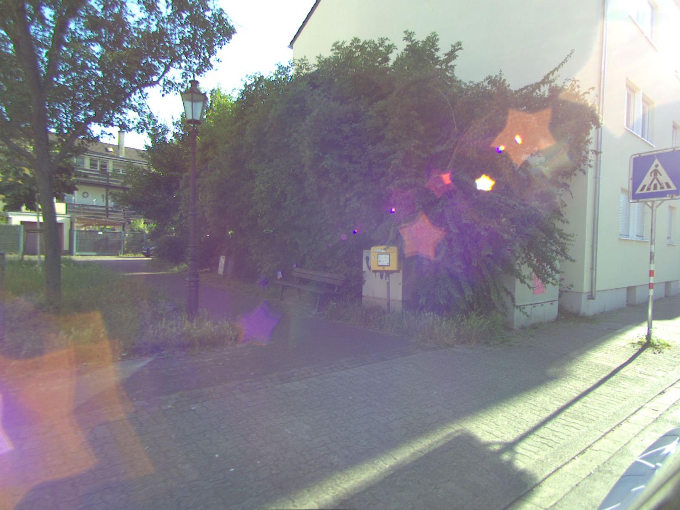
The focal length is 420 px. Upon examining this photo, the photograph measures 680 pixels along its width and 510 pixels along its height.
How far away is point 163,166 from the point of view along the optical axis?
17.3m

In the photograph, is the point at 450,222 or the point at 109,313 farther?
the point at 109,313

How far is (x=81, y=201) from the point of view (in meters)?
34.2

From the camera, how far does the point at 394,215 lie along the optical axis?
24.1 feet

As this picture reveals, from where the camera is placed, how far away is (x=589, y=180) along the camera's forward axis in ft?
32.0

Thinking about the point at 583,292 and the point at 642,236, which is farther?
the point at 642,236

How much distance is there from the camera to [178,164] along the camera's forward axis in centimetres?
1746

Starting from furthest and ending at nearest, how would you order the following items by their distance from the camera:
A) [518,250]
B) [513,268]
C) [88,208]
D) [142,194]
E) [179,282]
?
1. [88,208]
2. [142,194]
3. [179,282]
4. [513,268]
5. [518,250]

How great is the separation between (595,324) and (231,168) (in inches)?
376

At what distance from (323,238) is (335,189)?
146 cm

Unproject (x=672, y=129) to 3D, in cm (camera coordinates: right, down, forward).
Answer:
(1079, -394, 1452)

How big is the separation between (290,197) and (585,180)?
22.5 ft

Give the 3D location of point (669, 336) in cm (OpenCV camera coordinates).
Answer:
(582, 139, 792)

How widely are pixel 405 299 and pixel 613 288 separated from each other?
6065mm

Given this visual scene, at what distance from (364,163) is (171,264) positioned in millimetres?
11967

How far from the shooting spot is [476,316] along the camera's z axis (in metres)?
7.24

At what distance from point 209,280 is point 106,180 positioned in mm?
28830

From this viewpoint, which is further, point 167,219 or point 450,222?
point 167,219

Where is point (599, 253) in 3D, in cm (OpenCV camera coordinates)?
(585, -5, 998)

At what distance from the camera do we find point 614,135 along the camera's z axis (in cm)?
1070

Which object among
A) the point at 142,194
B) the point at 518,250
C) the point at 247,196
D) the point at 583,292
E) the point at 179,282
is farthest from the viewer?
the point at 142,194

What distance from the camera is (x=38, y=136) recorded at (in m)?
6.79

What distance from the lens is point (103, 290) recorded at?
29.4 ft
